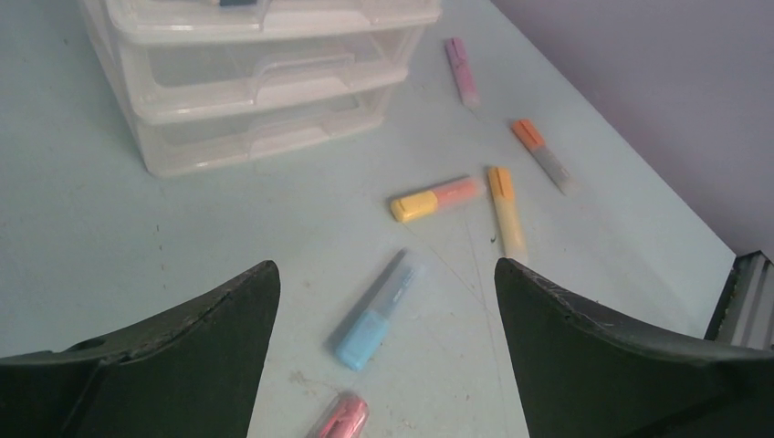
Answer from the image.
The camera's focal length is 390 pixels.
- If this image were projected onto a thin screen and watched from behind the screen, would the blue highlighter at <361, 342> appear to the right or left of the yellow highlighter at <511, 233>?
- right
- If you trim the photo inward from its right edge, which gets cut off first, the blue highlighter at <361, 342> or the yellow highlighter at <511, 233>?
- the yellow highlighter
